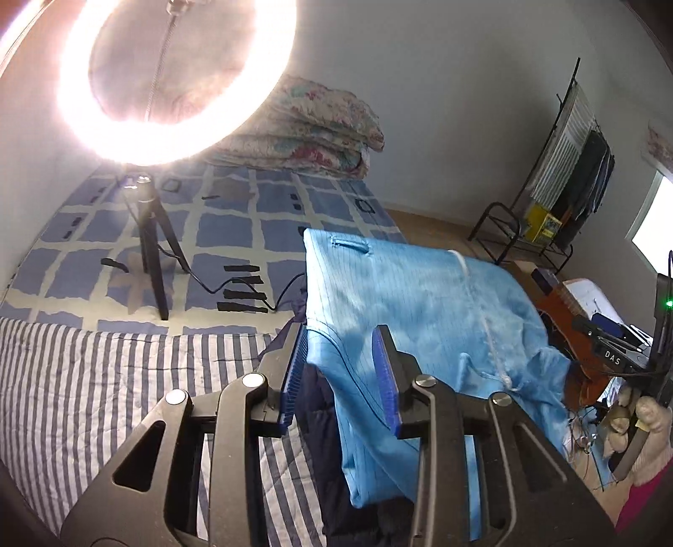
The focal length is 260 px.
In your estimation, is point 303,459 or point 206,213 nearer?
point 303,459

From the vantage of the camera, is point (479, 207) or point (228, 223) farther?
point (479, 207)

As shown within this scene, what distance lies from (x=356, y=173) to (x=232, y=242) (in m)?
0.545

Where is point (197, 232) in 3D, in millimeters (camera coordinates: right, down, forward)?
(-280, -63, 458)

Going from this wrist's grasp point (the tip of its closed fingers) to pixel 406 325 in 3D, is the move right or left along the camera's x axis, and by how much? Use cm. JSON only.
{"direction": "right", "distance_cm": 5.4}

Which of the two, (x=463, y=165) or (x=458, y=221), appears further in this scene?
(x=458, y=221)

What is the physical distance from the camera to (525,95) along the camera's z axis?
42.13 inches

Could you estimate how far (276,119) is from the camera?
24.98 inches

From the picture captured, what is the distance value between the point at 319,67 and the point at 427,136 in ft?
2.340

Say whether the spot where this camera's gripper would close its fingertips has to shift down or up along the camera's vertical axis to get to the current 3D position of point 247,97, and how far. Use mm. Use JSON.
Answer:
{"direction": "up", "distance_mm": 181}

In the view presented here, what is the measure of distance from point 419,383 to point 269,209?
58.8 cm

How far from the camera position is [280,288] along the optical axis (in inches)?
16.74

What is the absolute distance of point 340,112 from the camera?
2.187 ft

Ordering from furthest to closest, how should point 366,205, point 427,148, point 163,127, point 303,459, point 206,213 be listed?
1. point 427,148
2. point 366,205
3. point 206,213
4. point 303,459
5. point 163,127

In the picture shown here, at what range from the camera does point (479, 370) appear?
0.176m

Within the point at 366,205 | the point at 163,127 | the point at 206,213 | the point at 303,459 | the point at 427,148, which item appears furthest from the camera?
the point at 427,148

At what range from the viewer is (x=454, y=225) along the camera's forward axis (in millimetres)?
1759

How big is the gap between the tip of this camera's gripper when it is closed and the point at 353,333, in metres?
0.035

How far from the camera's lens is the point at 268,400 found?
0.068m

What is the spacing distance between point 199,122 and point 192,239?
0.319 meters

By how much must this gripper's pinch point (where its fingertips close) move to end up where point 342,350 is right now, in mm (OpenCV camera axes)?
(4, 16, 14)

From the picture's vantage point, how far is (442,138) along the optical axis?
1.271 m

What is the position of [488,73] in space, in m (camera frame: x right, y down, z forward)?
(0.885, -1.112, 0.971)

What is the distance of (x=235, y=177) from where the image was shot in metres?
0.670

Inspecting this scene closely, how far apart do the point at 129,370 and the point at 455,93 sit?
165.1 cm

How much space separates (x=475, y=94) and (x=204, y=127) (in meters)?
1.550

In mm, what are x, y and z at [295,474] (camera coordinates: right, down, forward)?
(-45, 232, 209)
